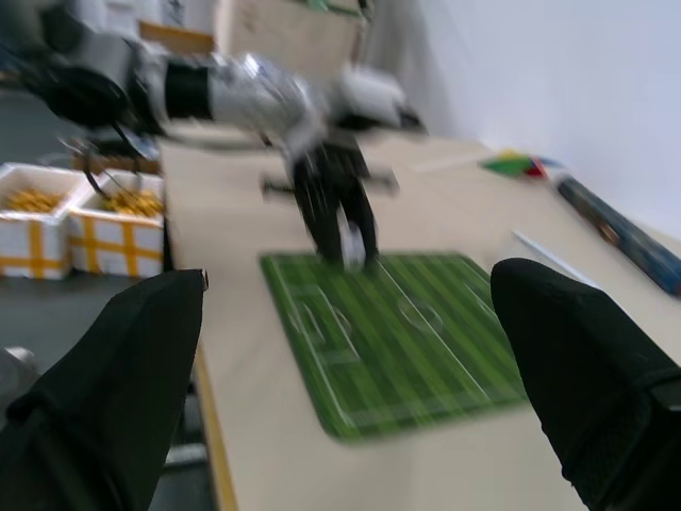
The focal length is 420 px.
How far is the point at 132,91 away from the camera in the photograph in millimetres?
331

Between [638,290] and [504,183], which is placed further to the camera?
[504,183]

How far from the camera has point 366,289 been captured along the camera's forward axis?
0.366m

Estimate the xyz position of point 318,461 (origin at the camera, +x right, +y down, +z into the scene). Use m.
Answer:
(-0.008, 0.107, 0.213)

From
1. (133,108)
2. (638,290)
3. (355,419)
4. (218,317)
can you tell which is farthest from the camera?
(638,290)

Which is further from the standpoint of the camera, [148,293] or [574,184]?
[574,184]

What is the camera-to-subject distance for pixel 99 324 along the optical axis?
6.8cm

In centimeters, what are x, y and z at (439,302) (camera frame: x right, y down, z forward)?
(9.4, 4.5, 37.2)

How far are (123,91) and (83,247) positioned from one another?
1318 millimetres

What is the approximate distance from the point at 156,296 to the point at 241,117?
0.991 feet

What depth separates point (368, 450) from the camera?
0.224 meters

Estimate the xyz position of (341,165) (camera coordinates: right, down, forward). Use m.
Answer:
(0.006, -0.068, 0.330)

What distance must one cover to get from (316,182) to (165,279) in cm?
25.0

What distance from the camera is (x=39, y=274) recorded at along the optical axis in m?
1.392

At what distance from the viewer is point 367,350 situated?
11.65 inches

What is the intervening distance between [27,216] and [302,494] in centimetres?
148.2

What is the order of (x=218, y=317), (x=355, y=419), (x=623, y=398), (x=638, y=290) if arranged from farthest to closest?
(x=638, y=290) → (x=218, y=317) → (x=355, y=419) → (x=623, y=398)

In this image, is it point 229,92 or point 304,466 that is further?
point 229,92

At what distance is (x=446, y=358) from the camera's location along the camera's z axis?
30.7 centimetres

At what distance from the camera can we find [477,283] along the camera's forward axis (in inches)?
16.44

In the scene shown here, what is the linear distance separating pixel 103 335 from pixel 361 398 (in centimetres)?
21.1

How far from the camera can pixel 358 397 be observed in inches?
10.05

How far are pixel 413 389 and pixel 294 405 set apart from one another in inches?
3.14
